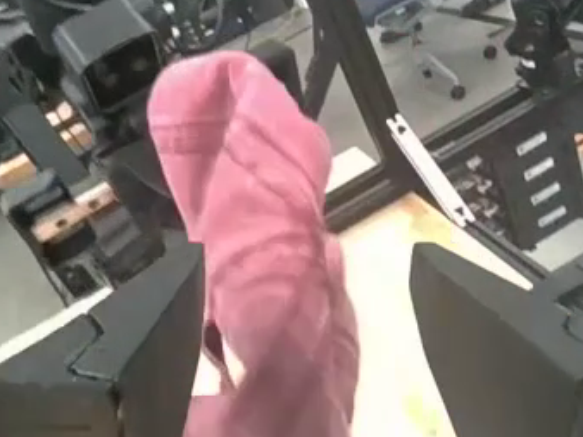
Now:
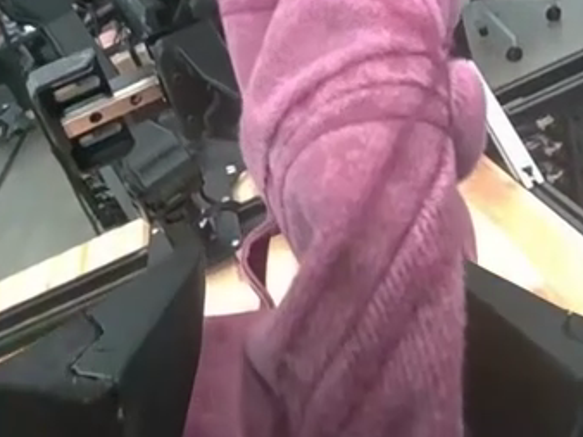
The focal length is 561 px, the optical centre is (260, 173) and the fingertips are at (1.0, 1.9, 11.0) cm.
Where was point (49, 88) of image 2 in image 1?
[20, 207]
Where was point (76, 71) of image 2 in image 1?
[42, 190]
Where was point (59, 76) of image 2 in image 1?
[28, 196]
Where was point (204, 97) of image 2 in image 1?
[149, 196]
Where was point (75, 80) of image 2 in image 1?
[41, 195]
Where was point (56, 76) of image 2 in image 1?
[25, 197]
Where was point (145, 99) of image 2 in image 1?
[102, 203]
